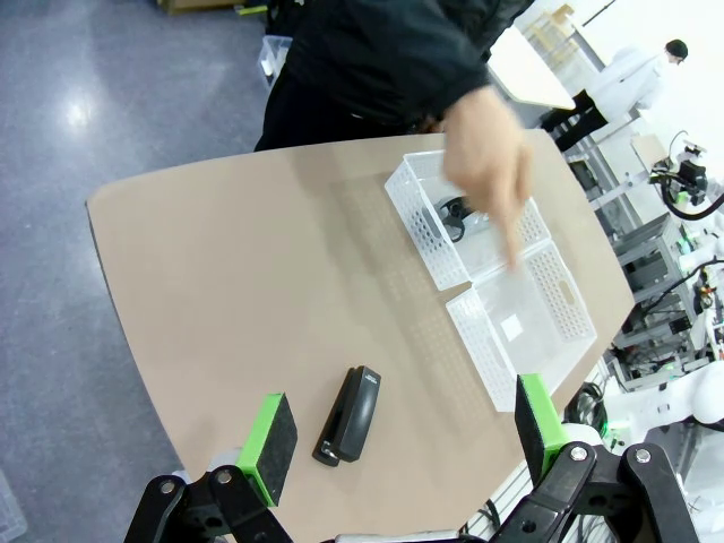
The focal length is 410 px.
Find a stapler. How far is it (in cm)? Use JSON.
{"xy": [352, 413], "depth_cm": 42.6}
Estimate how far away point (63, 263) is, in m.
1.097
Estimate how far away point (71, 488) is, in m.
0.877
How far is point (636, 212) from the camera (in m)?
3.124
